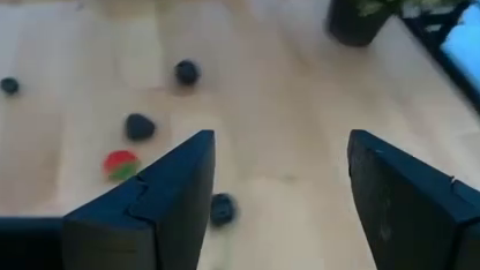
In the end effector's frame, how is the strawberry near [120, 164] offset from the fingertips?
114 millimeters to the left, 107 millimeters down, 159 millimeters forward
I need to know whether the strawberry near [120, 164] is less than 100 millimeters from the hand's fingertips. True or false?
false
